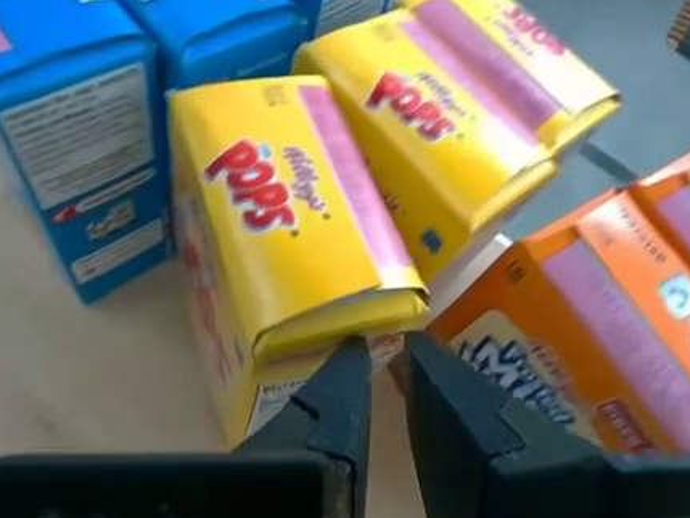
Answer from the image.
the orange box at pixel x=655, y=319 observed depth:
12.6 cm
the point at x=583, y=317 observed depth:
12.5 cm
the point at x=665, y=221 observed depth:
14.2 cm
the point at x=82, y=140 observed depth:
14.0 cm
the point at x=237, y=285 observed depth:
10.8 cm
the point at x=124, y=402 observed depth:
20.8 cm
